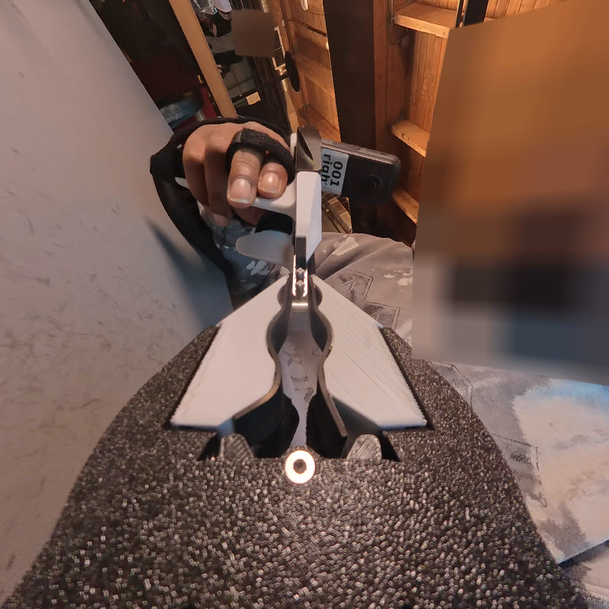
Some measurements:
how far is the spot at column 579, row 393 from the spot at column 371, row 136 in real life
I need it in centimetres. Around 462.0 cm.
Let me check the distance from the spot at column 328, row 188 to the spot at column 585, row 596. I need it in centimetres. Around 36.3 cm, point to point.
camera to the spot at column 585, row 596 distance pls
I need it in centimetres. About 16.8 cm from the camera.
